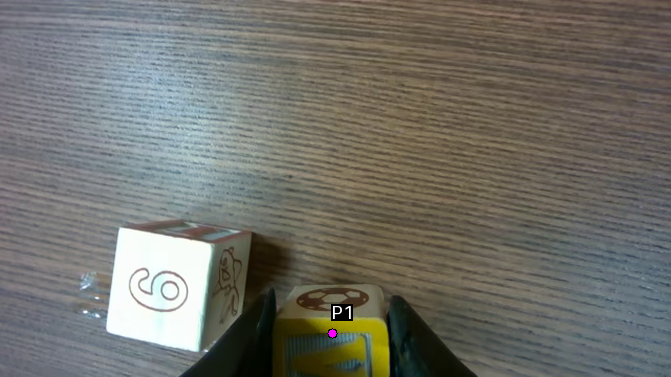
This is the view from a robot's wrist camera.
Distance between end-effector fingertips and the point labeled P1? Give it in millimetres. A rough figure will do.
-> 16 millimetres
